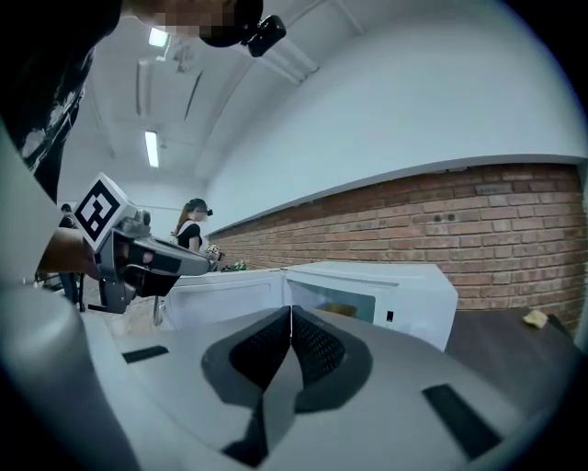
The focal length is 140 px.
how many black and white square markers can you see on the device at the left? there's one marker that i can see.
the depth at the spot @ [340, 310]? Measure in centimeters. 46
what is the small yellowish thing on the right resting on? it's resting on the dark surface in front of the brick wall.
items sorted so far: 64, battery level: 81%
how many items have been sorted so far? 64 items
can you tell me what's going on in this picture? it's a wide fisheye view past a gripper's dark fingertips toward an open white box-like appliance, with a brick wall behind it, a hand-held device at the left and a person in a cap in the background.
